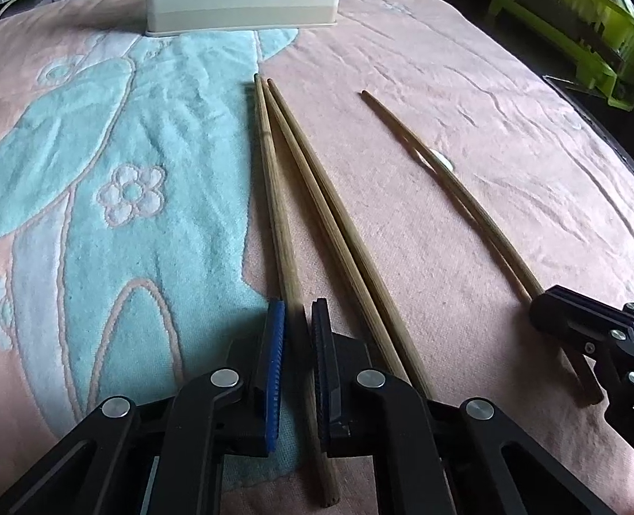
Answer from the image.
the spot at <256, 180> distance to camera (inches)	6.7
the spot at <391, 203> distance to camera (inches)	6.8
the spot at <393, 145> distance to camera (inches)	7.9
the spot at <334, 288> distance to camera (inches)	5.6
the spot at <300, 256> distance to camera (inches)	5.9
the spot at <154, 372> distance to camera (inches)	4.4
